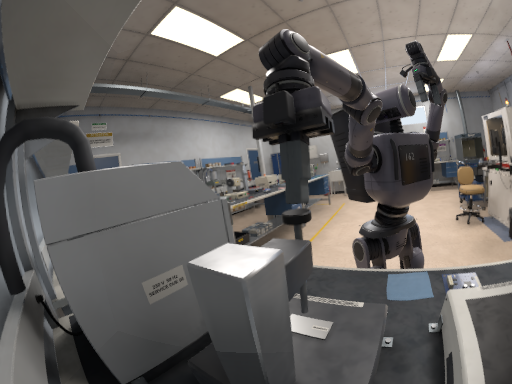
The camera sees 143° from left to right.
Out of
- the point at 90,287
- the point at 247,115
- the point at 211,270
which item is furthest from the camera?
the point at 247,115

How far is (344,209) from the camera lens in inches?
183.26

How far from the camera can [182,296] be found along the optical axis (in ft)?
1.008

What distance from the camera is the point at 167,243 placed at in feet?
0.980

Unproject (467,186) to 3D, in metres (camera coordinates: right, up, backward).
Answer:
(3.344, 0.087, -1.997)

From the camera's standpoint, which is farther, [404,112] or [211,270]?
[404,112]

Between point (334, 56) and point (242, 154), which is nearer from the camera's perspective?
point (334, 56)

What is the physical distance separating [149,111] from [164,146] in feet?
3.037

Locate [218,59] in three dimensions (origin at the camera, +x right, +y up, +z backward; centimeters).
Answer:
(-59.4, 209.9, -274.2)

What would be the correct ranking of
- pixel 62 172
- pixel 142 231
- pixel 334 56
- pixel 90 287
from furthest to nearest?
1. pixel 334 56
2. pixel 62 172
3. pixel 142 231
4. pixel 90 287

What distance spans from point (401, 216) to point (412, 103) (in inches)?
19.64

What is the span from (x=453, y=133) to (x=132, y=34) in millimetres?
8258

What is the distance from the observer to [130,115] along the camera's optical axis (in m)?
3.617

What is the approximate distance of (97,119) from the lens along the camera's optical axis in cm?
305.3

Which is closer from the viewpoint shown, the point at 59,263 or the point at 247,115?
the point at 59,263

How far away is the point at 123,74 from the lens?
2.365m

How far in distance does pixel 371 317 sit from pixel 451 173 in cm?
673.8

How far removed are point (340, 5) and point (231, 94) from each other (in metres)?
3.186

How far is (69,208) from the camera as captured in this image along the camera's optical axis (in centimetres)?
18.0

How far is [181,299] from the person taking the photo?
0.304 m

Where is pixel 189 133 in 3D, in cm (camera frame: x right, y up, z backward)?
(-173.6, 152.7, -501.1)

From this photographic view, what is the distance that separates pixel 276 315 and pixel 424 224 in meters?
3.689

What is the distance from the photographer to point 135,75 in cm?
252.6
